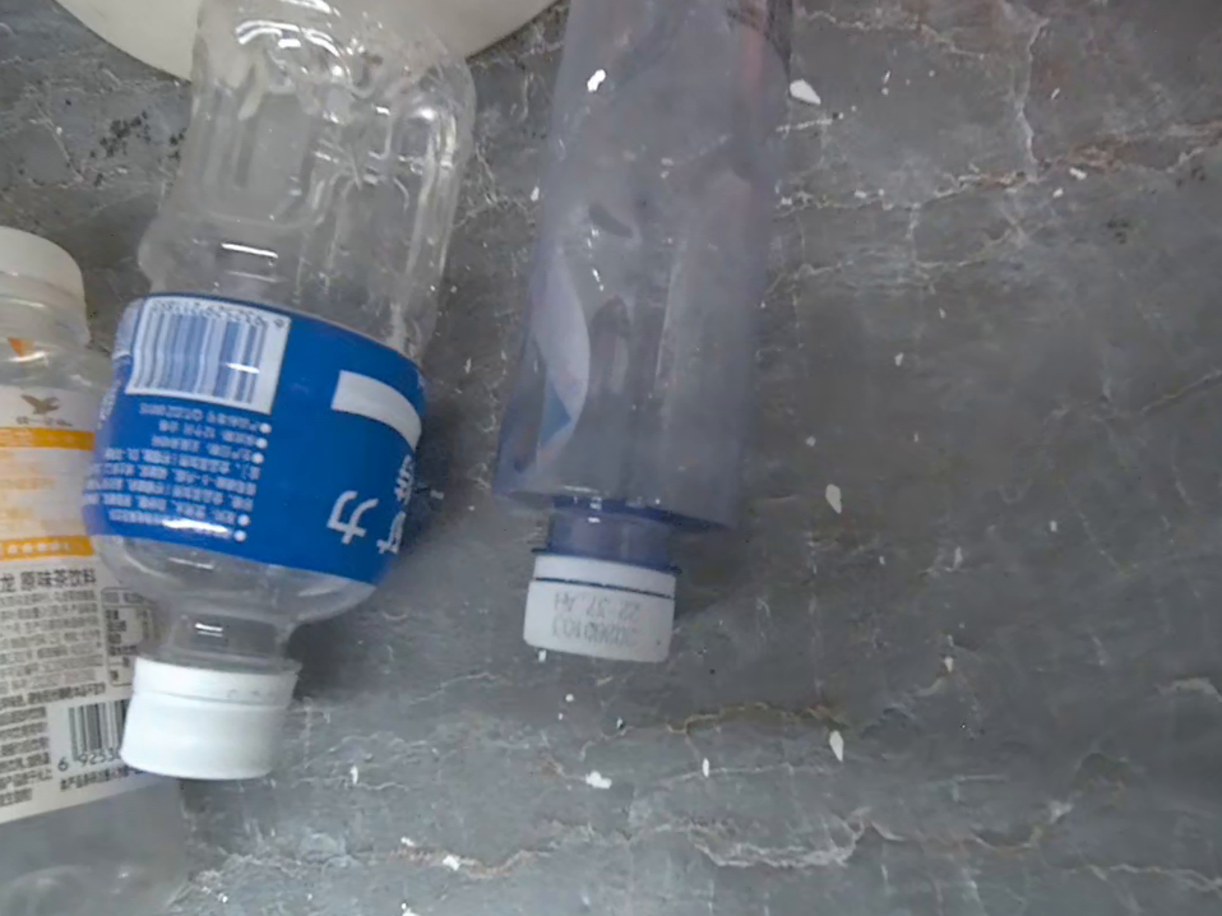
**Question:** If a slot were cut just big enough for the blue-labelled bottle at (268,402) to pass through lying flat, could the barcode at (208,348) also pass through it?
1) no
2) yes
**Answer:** 2) yes

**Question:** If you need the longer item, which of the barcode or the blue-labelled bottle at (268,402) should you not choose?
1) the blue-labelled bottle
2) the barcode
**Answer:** 2) the barcode

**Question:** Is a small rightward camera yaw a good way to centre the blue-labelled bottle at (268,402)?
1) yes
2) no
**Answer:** 2) no

